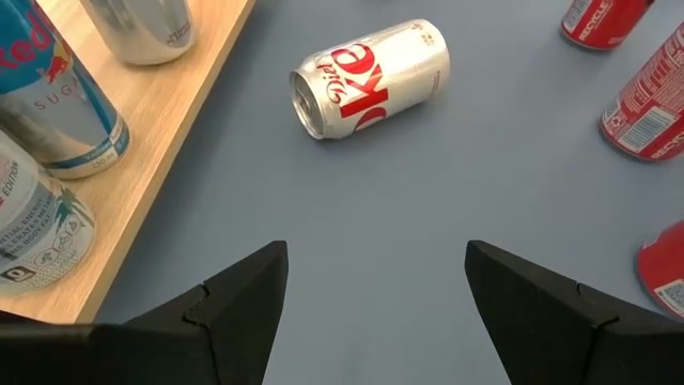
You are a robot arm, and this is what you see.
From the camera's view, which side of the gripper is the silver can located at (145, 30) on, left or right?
Left.
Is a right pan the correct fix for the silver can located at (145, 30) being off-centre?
No.
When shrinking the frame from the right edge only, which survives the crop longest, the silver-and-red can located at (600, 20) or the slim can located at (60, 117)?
The slim can.
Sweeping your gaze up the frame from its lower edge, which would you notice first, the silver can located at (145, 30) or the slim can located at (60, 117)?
The slim can.
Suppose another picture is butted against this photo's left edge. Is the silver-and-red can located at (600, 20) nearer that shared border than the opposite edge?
No.
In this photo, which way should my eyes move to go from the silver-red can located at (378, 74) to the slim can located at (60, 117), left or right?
Left.
